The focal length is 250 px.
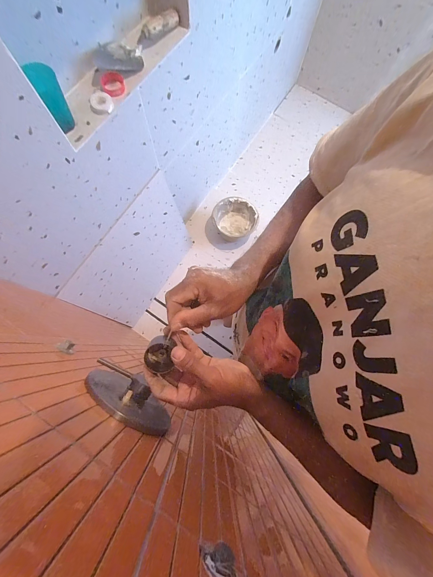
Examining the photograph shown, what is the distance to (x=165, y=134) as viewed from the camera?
2.850 ft

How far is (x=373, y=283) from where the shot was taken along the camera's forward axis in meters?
0.197

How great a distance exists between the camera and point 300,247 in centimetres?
27.0

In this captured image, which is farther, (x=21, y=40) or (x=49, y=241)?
(x=49, y=241)

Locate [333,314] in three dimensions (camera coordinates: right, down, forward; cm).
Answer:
(10.8, 2.4, 23.3)

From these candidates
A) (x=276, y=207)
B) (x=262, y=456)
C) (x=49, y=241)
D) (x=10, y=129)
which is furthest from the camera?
(x=276, y=207)

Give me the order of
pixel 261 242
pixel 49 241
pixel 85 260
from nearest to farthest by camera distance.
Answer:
pixel 261 242 → pixel 49 241 → pixel 85 260

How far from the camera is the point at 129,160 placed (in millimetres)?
782

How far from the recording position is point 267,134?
1.727 m

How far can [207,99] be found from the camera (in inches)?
37.73

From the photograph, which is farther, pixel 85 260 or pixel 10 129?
pixel 85 260

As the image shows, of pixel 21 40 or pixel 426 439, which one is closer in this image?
pixel 426 439

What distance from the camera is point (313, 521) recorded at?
45.0 cm

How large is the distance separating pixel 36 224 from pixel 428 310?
2.473ft

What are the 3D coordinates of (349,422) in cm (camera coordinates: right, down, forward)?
(11.4, 11.5, 21.5)

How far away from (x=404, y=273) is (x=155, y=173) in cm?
93.0

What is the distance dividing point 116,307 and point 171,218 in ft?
1.565

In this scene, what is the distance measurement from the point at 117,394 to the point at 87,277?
0.633 m

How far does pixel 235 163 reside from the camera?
65.72 inches

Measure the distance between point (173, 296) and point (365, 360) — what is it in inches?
8.42

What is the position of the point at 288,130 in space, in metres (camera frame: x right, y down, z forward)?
(0.506, -1.116, 1.767)

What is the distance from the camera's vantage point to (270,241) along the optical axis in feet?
1.205

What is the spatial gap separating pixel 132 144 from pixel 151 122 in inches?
3.88
